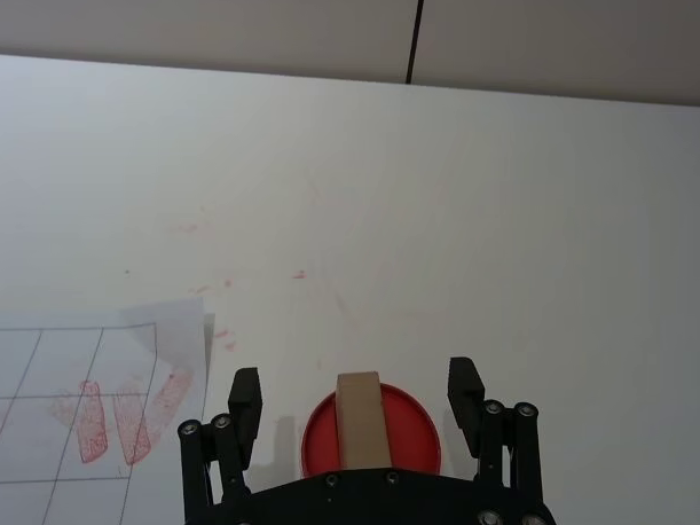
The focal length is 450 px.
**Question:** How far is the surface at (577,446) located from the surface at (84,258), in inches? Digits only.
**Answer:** 11.7

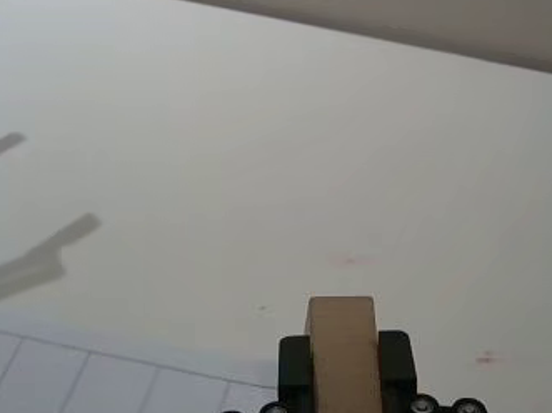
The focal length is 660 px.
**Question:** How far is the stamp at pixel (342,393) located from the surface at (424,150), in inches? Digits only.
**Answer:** 9.0

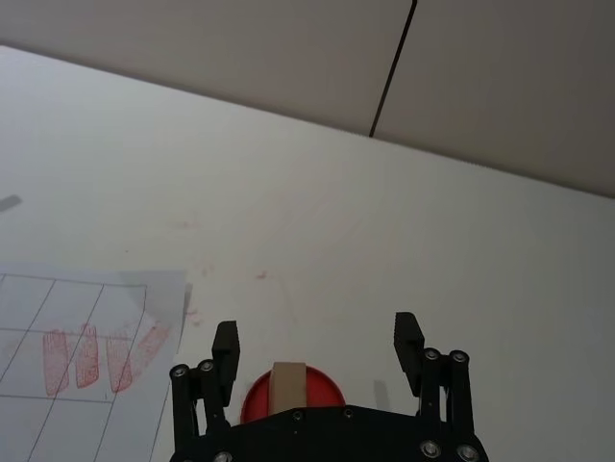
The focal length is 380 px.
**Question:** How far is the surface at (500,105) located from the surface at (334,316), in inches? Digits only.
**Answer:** 10.5

